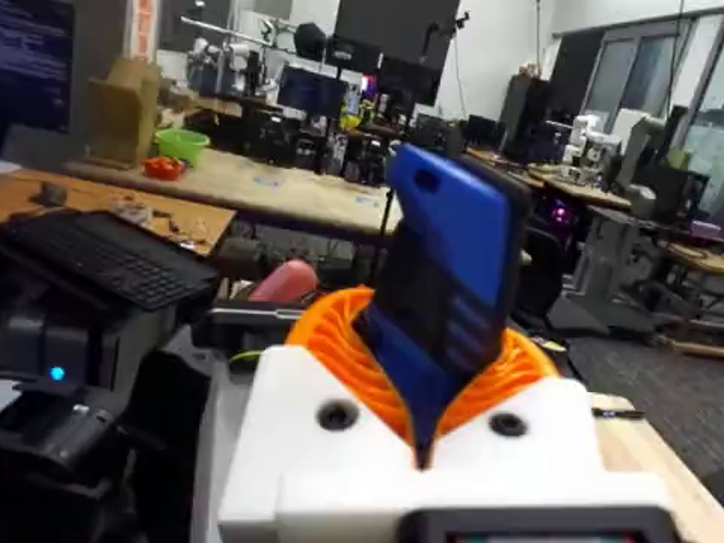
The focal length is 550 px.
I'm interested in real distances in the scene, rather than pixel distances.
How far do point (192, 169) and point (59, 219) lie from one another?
124.4cm

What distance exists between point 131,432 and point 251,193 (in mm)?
1937

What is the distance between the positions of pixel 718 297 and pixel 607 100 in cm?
254.8

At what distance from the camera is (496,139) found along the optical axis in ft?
18.05

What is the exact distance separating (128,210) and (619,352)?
9.687 feet

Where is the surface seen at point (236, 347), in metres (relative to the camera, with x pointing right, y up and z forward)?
(-0.058, -0.035, 0.262)

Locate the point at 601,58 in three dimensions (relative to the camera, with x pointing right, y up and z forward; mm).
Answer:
(2537, 2272, 5651)

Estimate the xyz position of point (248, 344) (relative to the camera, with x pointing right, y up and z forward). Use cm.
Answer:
(-5.3, -3.4, 26.3)

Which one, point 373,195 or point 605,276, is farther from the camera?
point 605,276

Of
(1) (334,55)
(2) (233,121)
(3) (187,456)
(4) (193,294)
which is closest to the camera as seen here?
(3) (187,456)

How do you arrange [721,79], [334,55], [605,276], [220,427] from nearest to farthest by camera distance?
[220,427]
[605,276]
[334,55]
[721,79]

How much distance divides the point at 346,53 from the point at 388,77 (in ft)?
1.26

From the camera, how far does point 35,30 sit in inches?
62.96

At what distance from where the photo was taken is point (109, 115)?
2.08 meters

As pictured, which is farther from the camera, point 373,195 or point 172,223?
point 373,195

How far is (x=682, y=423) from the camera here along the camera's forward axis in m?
2.65

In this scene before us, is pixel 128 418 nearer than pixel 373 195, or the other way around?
pixel 128 418

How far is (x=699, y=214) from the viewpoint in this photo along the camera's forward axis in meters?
4.10

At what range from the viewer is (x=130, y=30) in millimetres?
2270

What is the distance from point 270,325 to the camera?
0.874 ft

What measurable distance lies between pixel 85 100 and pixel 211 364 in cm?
211.8

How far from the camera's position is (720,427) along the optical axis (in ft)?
8.85

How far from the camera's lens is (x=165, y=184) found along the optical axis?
202.2cm
